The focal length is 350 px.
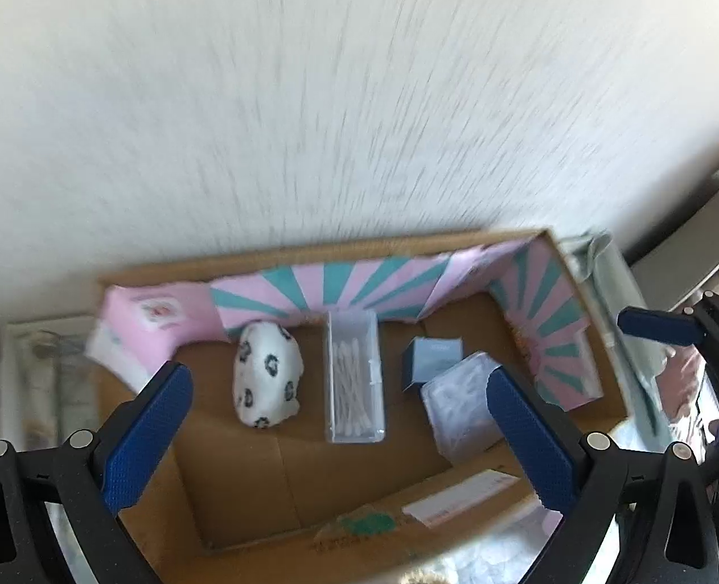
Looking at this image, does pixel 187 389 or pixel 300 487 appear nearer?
pixel 187 389

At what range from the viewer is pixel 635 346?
0.309 m

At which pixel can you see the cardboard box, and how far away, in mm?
(250, 492), 210 mm

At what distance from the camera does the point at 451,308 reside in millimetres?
307

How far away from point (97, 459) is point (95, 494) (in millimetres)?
12

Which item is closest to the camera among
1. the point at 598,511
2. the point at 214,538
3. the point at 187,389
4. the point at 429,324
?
the point at 598,511

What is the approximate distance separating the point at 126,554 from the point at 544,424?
0.308 feet

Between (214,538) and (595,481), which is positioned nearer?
(595,481)

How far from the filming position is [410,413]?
0.259 m

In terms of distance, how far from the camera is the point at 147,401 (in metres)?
0.080

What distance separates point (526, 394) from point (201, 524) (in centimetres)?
23.5

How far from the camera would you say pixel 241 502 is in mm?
206

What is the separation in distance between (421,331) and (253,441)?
0.534 ft

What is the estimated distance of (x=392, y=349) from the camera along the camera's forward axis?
0.282 meters

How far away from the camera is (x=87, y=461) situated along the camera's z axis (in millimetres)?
56

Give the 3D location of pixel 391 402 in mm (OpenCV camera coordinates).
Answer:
(26, 85, 261)

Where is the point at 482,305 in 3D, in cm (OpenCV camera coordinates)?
(11.5, 1.2, 31.4)

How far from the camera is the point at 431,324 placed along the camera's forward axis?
11.65 inches
